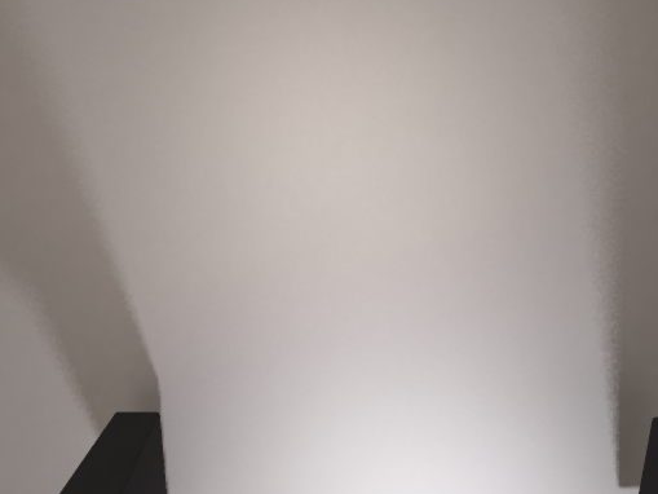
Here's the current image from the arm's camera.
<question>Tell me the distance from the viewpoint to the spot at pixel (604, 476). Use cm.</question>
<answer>10.6 centimetres.</answer>
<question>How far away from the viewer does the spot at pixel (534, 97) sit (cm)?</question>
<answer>8.9 centimetres.</answer>
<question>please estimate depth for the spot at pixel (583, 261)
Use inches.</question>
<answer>3.8 inches.</answer>
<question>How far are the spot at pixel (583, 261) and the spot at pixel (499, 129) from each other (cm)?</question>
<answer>2.3 centimetres.</answer>
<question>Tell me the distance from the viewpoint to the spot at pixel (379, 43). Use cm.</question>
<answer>8.7 centimetres.</answer>
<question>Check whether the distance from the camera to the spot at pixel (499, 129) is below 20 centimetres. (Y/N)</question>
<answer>Y.</answer>
